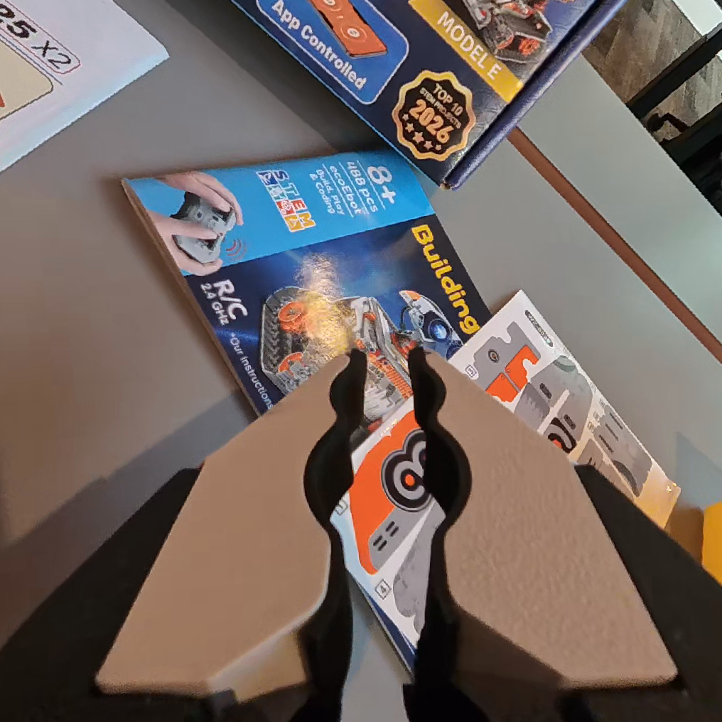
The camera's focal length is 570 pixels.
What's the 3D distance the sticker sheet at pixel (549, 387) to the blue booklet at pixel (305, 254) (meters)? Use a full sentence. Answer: The sticker sheet at pixel (549, 387) and the blue booklet at pixel (305, 254) sit about 0.126 m from each other.
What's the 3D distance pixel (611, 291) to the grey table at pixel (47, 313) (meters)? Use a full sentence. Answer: Pixel (611, 291) and the grey table at pixel (47, 313) sit about 0.283 m from each other.
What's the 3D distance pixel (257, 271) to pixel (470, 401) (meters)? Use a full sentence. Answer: Pixel (257, 271) and pixel (470, 401) sit about 0.109 m from each other.
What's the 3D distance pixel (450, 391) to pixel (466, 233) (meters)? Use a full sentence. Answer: Pixel (450, 391) and pixel (466, 233) sit about 0.177 m from each other.
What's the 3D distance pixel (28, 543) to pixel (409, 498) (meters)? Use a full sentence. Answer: Pixel (28, 543) and pixel (409, 498) sit about 0.109 m from each other.
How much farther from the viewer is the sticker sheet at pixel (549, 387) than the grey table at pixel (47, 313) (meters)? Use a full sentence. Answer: Depth-wise, the sticker sheet at pixel (549, 387) exceeds the grey table at pixel (47, 313) by 0.096 m.
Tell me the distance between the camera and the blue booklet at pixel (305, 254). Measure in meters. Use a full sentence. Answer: The depth of the blue booklet at pixel (305, 254) is 0.211 m.
